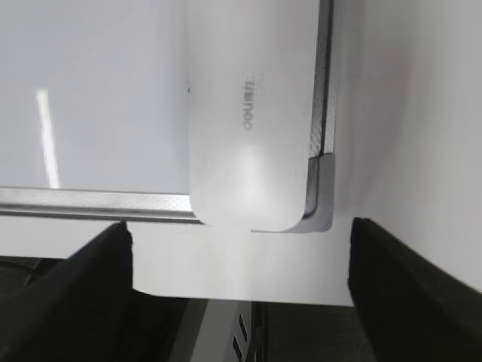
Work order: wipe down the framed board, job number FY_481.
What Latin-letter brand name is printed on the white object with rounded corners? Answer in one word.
deli
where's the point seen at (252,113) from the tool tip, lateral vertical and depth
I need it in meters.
0.009 m right, 0.020 m up, 0.084 m forward
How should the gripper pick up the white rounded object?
Grip it gently by its long sides
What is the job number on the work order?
FY_481
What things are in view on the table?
A silver-framed white board and a white rounded object
